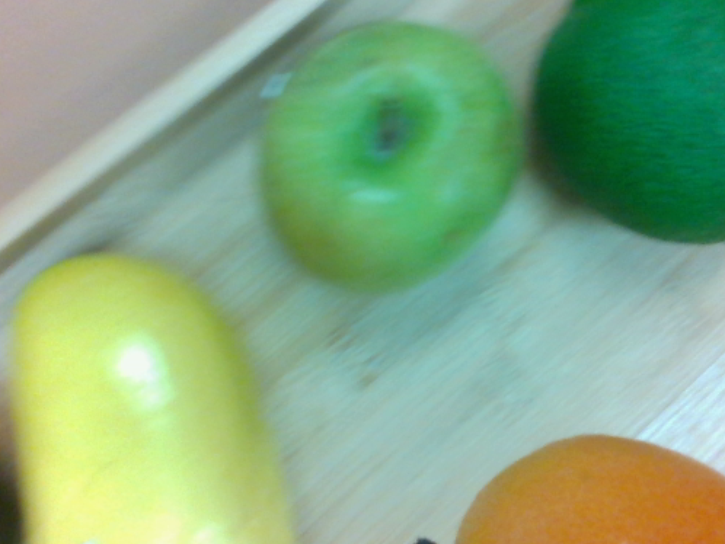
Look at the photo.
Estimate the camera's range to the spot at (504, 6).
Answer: 12 inches.
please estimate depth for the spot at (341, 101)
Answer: 9 inches.
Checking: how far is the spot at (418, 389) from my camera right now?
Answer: 11 inches.
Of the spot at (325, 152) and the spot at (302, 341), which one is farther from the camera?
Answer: The spot at (302, 341).
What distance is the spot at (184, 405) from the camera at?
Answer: 9 inches.
